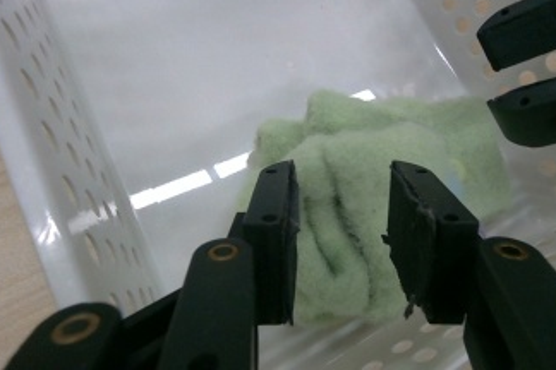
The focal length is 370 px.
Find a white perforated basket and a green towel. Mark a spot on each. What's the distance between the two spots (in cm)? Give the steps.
White perforated basket: pixel (138, 57), depth ≈ 17.5 cm
Green towel: pixel (335, 184), depth ≈ 10.4 cm
Gap across the image ≈ 10.5 cm
Depth gap = 17.5 - 10.4 = 7.1 cm
Distance = √(gap across the image² + depth gap²) = √(10.5² + 7.1²) = 12.7 cm
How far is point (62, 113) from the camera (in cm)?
12.4
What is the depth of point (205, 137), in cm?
17.3
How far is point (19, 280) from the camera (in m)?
0.142
